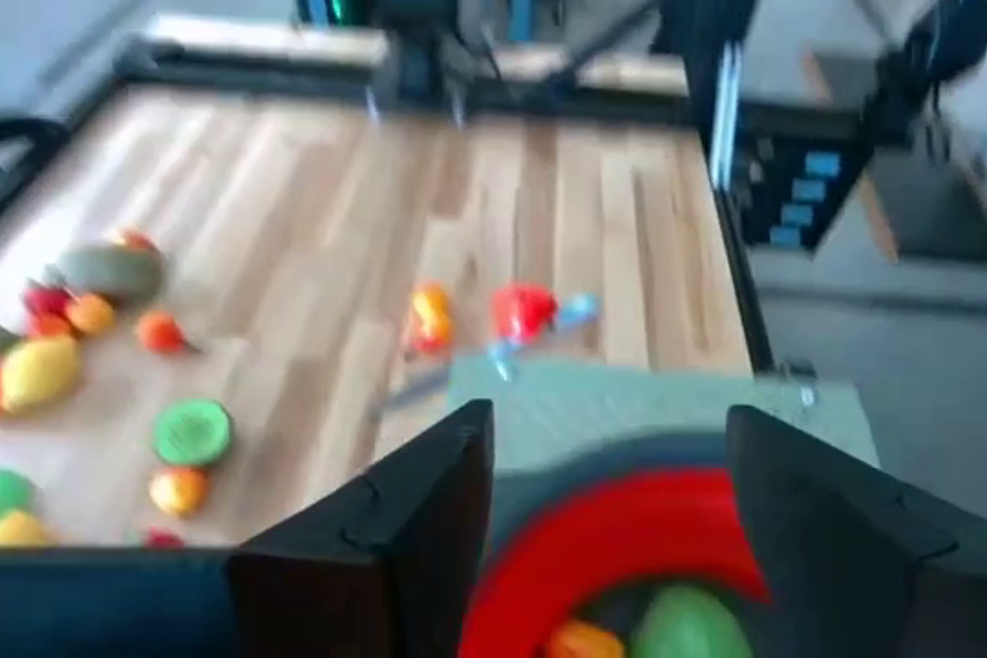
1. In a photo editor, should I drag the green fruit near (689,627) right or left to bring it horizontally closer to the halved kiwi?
left
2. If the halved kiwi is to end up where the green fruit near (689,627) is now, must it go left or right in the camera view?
right
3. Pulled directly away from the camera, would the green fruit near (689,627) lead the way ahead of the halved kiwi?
no
